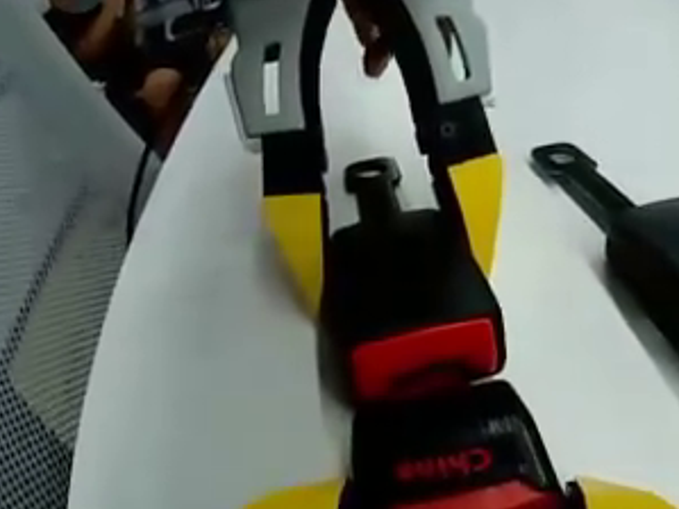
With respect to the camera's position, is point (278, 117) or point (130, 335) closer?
point (278, 117)

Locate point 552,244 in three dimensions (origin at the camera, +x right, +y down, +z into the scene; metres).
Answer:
(0.088, -0.005, 0.186)

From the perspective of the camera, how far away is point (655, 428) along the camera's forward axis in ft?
0.375

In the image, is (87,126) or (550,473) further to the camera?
(87,126)

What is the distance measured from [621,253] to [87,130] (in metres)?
0.315

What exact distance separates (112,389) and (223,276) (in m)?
0.072

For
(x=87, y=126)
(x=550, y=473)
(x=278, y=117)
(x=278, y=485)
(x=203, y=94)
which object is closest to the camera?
(x=550, y=473)

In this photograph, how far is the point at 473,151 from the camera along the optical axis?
0.167m

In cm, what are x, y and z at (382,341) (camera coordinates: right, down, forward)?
(1.1, 2.4, 12.9)

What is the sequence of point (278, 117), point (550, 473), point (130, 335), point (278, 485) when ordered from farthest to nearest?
point (130, 335) > point (278, 117) > point (278, 485) > point (550, 473)

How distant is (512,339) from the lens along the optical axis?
15.5 centimetres

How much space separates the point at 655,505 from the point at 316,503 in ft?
0.241

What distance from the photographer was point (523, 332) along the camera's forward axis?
0.155m

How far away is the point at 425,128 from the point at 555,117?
154 mm

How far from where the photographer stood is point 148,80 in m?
1.529

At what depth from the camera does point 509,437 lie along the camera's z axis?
4.25 inches

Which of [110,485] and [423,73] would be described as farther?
[423,73]

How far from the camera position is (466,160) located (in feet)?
0.549

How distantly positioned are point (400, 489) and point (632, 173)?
0.668 ft

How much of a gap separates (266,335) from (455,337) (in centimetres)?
8.0

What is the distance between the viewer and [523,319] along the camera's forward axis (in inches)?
6.30

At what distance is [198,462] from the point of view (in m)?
0.143

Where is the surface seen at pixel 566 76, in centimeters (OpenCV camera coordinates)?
(17.1, -14.4, 32.9)
